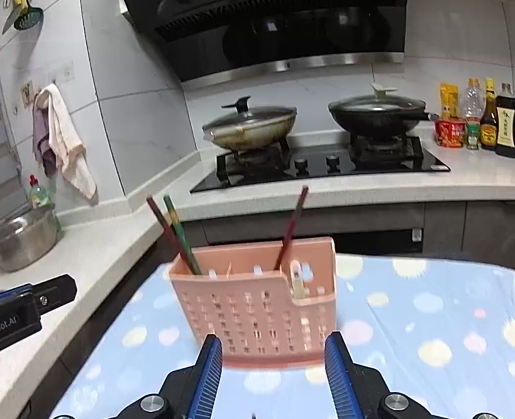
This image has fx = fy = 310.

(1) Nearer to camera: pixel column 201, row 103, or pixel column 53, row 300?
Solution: pixel column 53, row 300
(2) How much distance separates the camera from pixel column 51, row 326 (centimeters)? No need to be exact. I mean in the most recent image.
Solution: 42
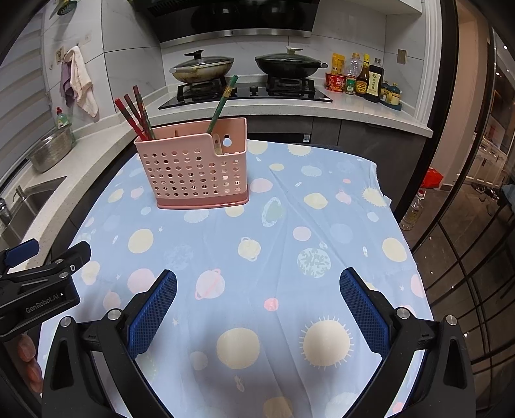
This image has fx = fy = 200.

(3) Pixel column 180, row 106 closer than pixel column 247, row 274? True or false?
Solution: False.
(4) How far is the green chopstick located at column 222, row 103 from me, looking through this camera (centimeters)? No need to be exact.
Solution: 28
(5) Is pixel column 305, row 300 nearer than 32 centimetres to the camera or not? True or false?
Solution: True.
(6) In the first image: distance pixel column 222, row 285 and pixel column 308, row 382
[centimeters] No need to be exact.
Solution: 16
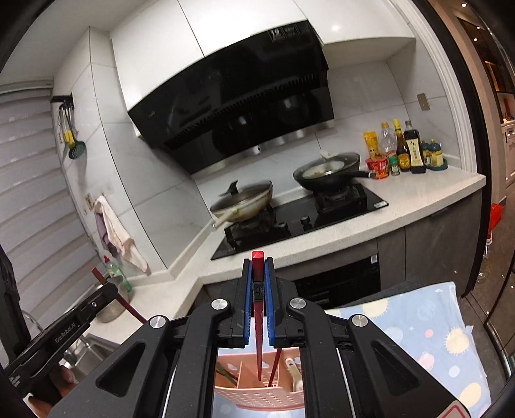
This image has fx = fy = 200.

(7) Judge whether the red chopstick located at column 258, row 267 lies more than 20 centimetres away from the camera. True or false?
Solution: False.
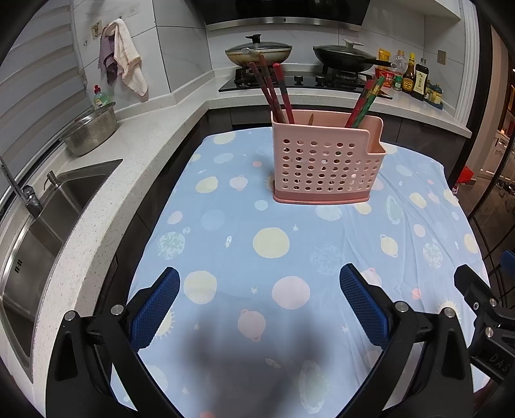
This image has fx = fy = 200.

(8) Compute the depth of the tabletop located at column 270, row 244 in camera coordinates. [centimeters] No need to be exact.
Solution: 29
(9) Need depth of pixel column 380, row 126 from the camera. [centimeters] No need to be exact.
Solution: 27
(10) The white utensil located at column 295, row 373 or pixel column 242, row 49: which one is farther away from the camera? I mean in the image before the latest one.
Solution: pixel column 242, row 49
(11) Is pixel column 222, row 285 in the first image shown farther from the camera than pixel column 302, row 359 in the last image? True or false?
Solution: True.
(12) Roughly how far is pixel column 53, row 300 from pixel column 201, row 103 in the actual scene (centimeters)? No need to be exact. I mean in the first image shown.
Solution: 128
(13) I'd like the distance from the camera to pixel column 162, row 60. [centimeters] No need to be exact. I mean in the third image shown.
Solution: 61
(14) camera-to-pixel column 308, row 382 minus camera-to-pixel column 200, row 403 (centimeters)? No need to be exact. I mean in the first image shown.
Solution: 25
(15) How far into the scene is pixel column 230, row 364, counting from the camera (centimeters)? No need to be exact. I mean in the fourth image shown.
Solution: 18
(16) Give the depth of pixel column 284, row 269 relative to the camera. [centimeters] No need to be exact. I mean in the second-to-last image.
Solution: 68
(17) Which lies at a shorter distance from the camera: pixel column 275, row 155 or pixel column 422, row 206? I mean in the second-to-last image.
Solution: pixel column 422, row 206
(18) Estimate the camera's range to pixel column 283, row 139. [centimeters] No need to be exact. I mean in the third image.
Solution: 101
